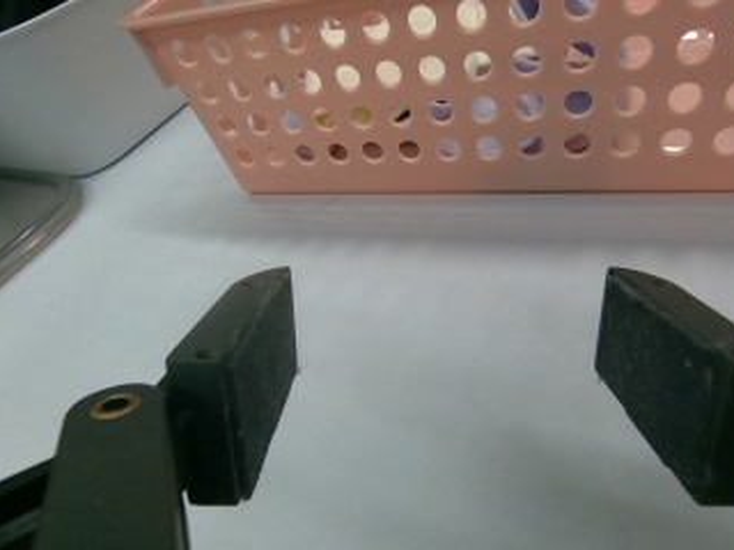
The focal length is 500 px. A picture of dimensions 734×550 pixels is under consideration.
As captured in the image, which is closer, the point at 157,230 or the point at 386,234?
the point at 386,234

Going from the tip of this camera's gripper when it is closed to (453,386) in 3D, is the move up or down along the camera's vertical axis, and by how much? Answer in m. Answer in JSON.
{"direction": "down", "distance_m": 0.025}

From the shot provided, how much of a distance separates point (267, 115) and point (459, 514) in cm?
15.3

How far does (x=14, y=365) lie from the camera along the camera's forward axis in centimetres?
20.1

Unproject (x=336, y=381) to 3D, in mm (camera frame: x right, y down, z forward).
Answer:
(-9, 32, 151)

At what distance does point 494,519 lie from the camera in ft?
0.369

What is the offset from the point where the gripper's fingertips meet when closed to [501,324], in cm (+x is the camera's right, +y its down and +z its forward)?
(2.3, 0.8, 3.7)

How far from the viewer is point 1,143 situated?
11.55 inches

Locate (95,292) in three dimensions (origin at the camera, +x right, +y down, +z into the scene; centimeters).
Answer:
(-11.4, 0.7, 21.9)

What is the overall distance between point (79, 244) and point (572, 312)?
0.744ft

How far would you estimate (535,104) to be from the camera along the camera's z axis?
0.523ft

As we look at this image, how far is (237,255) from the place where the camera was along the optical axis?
209 millimetres

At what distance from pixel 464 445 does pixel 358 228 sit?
3.93 inches

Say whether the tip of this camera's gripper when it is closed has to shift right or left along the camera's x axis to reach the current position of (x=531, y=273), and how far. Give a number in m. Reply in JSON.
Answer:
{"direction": "right", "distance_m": 0.035}

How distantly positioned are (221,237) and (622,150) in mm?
162

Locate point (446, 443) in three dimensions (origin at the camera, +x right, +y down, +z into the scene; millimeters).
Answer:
(21, 44, 128)

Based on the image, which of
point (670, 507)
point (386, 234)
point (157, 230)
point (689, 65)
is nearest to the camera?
point (670, 507)

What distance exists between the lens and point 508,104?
0.158 meters

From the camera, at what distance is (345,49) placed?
16.2cm

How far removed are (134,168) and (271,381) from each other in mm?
252

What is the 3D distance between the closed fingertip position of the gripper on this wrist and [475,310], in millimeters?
47

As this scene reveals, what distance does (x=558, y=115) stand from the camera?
0.508ft

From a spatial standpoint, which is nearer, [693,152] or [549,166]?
[693,152]

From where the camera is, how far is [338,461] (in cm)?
13.4

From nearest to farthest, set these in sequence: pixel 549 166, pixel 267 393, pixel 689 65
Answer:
pixel 267 393
pixel 689 65
pixel 549 166

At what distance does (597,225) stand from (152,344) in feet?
0.533

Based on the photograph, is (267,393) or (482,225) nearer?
(267,393)
